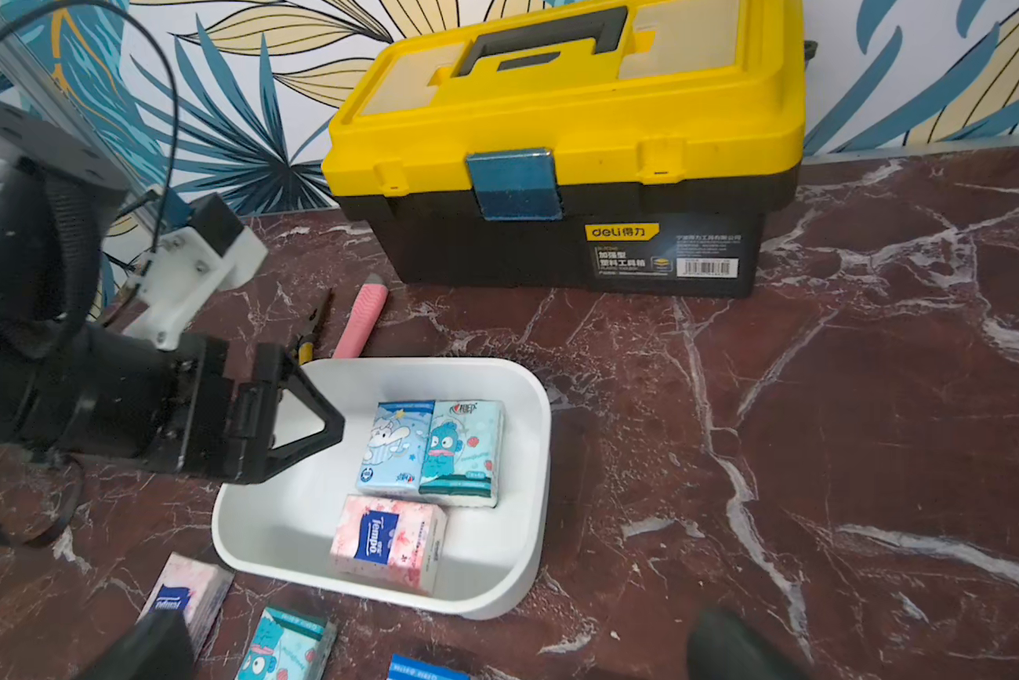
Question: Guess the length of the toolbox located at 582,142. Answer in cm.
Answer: 33.3 cm.

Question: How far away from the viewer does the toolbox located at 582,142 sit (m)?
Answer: 0.358 m.

